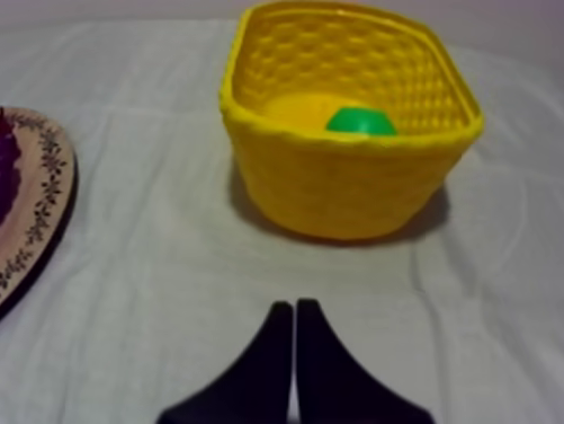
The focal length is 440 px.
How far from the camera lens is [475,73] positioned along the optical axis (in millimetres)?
537

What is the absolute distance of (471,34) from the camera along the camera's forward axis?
57.1 centimetres

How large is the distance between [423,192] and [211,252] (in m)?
0.161

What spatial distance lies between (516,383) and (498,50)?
0.520 metres

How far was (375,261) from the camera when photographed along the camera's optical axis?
325mm

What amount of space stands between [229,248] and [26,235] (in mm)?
167

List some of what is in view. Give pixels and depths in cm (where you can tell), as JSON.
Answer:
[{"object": "yellow basket", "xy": [338, 180], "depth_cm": 27.5}, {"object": "pear", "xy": [363, 122]}]

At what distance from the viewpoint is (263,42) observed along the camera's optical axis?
0.396m

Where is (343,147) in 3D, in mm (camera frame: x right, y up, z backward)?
(36, 38, -251)

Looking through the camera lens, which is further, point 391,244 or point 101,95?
point 101,95

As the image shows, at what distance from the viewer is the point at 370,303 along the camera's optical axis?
0.982ft

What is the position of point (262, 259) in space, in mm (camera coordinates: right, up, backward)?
(-14, -35, -320)

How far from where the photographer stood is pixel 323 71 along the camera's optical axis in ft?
1.444

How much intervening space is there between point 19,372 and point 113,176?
0.622 ft

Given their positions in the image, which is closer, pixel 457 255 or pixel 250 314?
pixel 250 314

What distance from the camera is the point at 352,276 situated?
1.033 feet

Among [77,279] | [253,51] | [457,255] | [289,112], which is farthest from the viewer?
[289,112]

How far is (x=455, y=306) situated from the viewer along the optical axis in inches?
11.81
